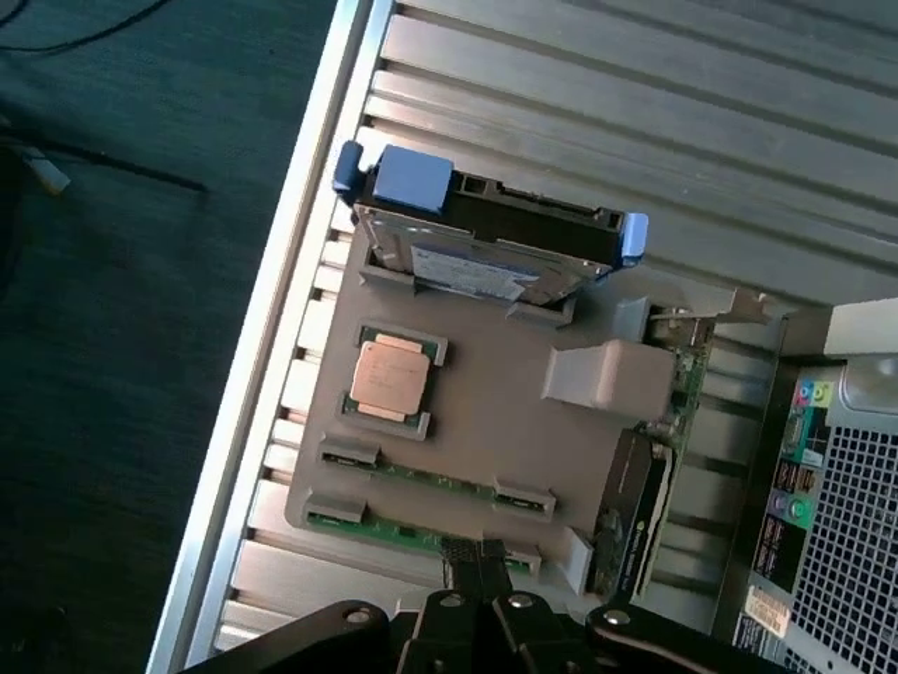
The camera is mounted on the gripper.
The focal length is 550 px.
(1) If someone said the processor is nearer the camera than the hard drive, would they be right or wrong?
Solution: wrong
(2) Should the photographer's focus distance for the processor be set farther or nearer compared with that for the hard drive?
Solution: farther
